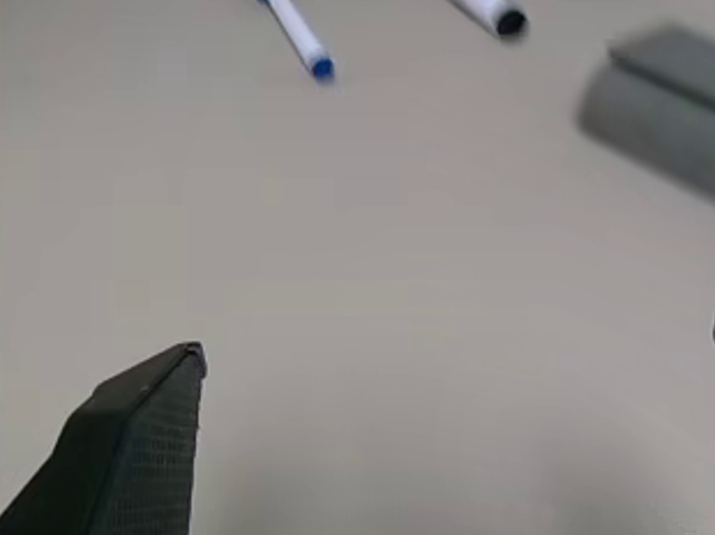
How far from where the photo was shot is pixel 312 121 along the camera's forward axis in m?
0.350

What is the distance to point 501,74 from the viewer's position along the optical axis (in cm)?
38.1

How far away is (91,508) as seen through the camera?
0.295 feet

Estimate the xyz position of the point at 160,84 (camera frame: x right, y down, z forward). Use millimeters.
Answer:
(-78, -73, 370)

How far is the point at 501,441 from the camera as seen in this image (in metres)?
0.230

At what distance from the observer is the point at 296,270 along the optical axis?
0.926 feet

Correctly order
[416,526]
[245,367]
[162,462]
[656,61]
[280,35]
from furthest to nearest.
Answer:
[280,35]
[656,61]
[245,367]
[416,526]
[162,462]

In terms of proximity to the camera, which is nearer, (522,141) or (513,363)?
(513,363)

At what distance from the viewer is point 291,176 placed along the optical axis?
1.057 feet

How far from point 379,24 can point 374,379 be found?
21.9cm

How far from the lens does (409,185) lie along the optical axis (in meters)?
0.317

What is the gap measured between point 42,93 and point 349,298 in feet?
0.554

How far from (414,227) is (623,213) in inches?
2.84

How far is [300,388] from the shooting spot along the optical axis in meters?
0.244

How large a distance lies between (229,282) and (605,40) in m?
0.225

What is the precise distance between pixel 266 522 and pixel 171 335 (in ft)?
0.232

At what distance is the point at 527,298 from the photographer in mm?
273

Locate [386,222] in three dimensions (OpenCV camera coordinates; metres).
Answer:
(0.010, -0.015, 0.302)

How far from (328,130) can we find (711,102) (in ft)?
0.449

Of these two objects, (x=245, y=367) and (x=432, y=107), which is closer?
(x=245, y=367)

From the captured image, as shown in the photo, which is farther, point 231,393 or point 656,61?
point 656,61

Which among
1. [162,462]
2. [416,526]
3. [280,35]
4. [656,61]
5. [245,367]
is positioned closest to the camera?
[162,462]

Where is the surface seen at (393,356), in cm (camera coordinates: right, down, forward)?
(1.0, 2.5, 25.4)
